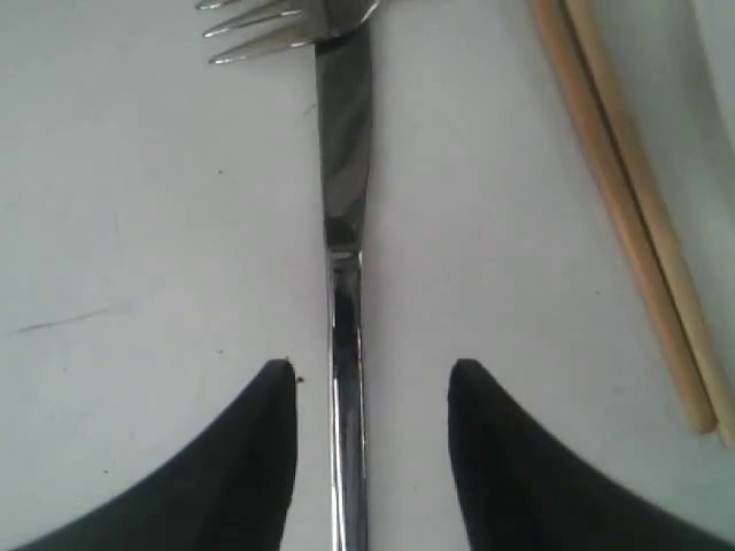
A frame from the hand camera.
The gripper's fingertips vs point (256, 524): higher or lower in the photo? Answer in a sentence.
The gripper's fingertips are higher in the photo.
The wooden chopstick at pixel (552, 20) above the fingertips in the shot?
Yes.
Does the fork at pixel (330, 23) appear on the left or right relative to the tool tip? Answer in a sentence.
With the gripper as reference, the fork at pixel (330, 23) sits to the left.
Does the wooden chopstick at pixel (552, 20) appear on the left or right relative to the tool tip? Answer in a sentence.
With the gripper as reference, the wooden chopstick at pixel (552, 20) sits to the right.
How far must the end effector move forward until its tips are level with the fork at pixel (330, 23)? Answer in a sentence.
The fingertips would draw even with the fork at pixel (330, 23) after a forward move of 3.4 in.
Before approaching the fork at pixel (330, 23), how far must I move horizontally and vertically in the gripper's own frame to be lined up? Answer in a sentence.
To line the gripper up with the fork at pixel (330, 23) in its own frame, it should move 0.5 in to the left and 3.0 in up.
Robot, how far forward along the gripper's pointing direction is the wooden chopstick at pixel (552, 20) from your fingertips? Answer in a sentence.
Along the gripper's pointing direction, the wooden chopstick at pixel (552, 20) lies ahead of the fingertips by 3.5 in.
